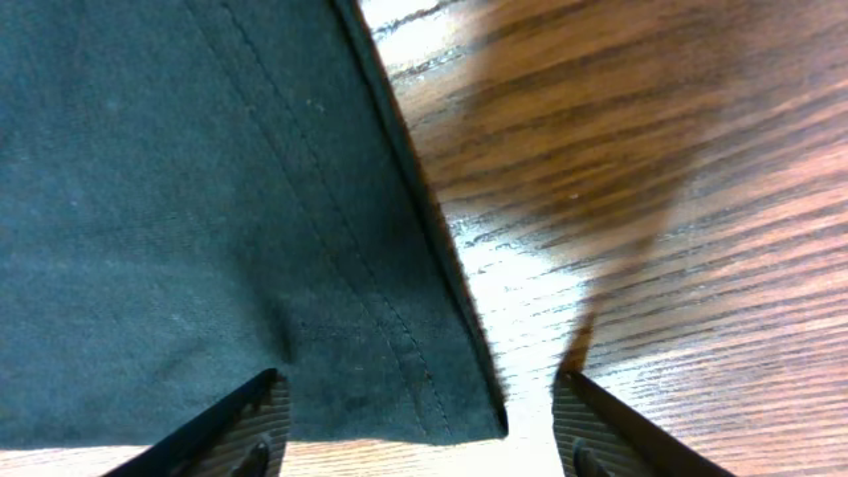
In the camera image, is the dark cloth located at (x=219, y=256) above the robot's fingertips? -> Yes.
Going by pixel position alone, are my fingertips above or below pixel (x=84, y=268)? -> In the photo, the fingertips are below pixel (x=84, y=268).
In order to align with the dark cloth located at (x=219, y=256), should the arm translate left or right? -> Left, judging by the image.
